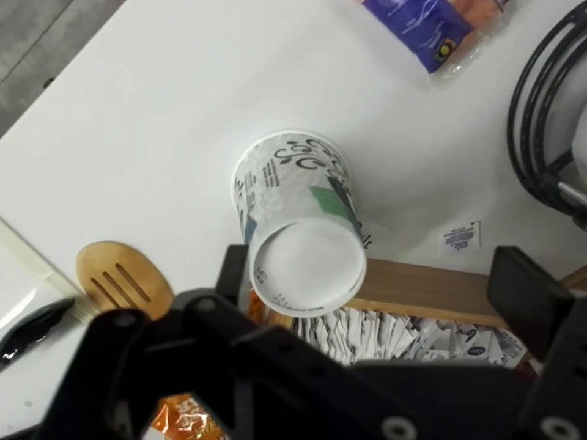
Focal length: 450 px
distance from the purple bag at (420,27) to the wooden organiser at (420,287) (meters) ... 0.181
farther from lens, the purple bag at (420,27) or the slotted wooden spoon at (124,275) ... slotted wooden spoon
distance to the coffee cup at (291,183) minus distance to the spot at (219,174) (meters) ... -0.067
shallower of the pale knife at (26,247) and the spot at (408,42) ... spot at (408,42)
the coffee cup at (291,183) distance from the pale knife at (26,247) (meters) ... 0.218
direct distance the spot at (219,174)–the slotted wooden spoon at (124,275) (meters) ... 0.112
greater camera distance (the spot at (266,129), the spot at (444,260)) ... spot at (444,260)
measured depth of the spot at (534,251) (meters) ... 0.372
